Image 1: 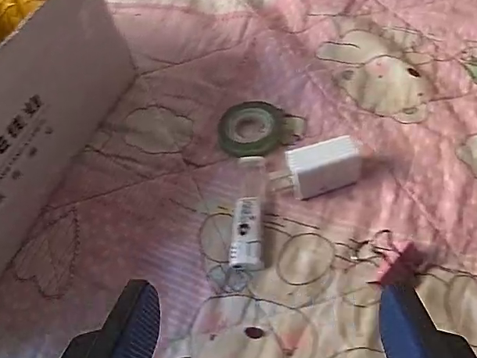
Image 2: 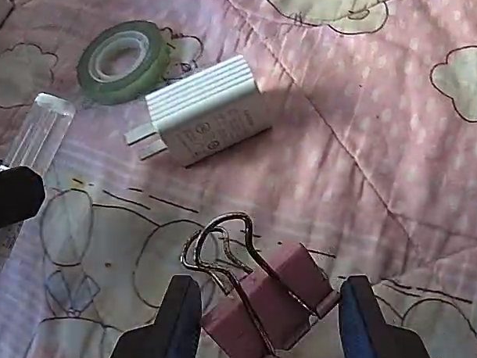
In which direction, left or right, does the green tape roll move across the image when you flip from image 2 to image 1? Right.
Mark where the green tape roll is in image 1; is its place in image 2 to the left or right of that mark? Left.
